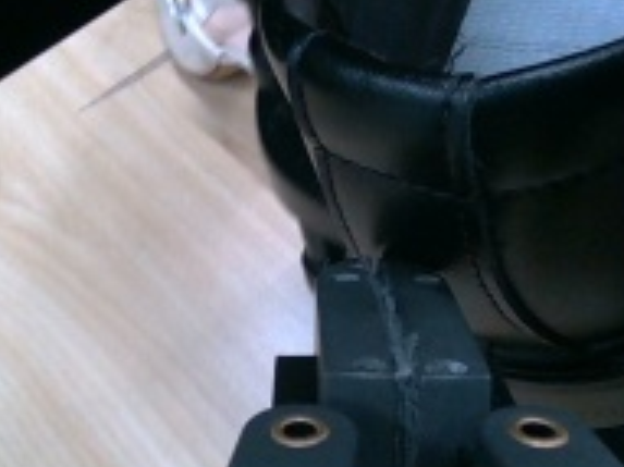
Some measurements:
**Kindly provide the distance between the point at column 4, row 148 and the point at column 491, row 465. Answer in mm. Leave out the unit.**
398

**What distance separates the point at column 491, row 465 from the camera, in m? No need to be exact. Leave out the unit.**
0.07

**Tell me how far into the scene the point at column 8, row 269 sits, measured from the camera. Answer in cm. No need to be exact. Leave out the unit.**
35

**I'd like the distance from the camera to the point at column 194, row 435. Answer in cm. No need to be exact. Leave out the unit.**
28

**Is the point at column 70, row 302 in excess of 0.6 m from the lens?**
No

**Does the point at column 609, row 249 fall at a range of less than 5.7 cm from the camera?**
No

